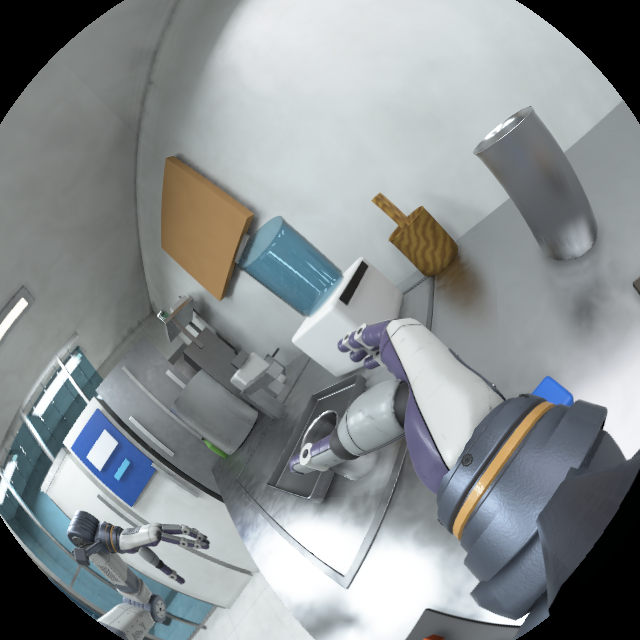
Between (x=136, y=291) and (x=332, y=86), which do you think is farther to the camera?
(x=136, y=291)

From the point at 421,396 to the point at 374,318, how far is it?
1.868ft

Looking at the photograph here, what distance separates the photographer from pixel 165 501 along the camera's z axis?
1.087 metres

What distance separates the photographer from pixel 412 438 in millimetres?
72

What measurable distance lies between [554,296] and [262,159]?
1.180 meters

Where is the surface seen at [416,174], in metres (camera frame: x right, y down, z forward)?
(0.366, -0.551, 0.679)

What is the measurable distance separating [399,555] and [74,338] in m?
2.753

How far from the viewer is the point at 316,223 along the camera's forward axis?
3.340 feet

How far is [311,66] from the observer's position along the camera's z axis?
48.3 cm

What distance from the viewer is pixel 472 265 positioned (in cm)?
50.8

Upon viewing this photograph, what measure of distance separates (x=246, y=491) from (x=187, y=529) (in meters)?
0.509

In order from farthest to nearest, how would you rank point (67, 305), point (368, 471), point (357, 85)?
point (67, 305), point (357, 85), point (368, 471)

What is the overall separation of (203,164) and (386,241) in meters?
1.141

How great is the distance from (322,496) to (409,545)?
0.789ft

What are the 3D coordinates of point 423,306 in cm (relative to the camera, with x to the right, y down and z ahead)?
(30.5, -4.0, 61.9)

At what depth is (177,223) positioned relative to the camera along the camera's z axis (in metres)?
1.314

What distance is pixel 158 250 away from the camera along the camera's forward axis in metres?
1.832

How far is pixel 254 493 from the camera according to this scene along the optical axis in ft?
1.995

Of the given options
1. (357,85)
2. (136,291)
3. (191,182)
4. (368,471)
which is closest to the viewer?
(368,471)

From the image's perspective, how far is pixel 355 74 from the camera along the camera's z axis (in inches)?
18.51

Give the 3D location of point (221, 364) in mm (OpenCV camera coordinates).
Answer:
(-965, 436, 2043)

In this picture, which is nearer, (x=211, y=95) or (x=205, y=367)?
(x=211, y=95)
